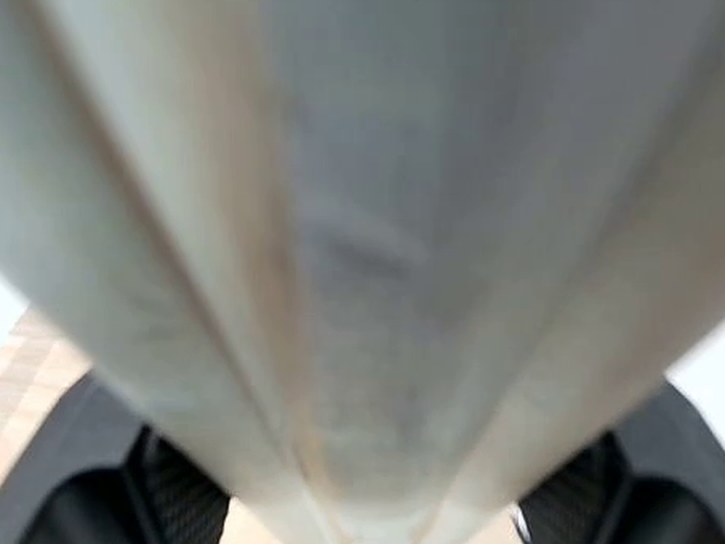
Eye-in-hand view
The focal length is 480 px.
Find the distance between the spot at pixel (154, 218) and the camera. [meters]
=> Roughly 0.044 m.
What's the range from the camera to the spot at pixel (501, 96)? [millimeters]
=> Around 36 mm.
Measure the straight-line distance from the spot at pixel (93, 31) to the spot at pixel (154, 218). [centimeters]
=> That's roughly 1.5 cm.
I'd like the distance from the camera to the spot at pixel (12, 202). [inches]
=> Estimated at 1.7 in.
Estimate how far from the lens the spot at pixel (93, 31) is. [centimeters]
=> Roughly 3.5 cm.
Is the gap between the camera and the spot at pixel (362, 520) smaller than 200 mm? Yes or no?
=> Yes
